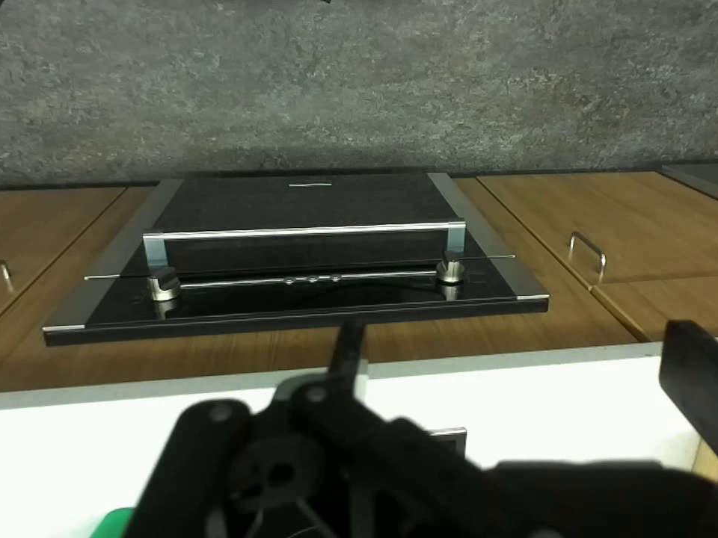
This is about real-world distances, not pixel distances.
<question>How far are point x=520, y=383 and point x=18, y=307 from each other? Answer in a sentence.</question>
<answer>A string stretched from point x=520, y=383 to point x=18, y=307 would measure 62.5 cm.</answer>
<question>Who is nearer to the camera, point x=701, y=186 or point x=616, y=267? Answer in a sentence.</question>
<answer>Between point x=701, y=186 and point x=616, y=267, the one closer to the camera is point x=616, y=267.</answer>
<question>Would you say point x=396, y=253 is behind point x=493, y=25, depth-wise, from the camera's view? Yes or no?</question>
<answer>no</answer>
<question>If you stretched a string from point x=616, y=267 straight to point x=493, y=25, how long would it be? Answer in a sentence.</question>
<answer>A straight line from point x=616, y=267 to point x=493, y=25 would be 70.9 cm long.</answer>
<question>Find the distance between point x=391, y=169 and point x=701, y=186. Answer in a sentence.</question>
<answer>From point x=391, y=169 to point x=701, y=186 it is 68.9 cm.</answer>
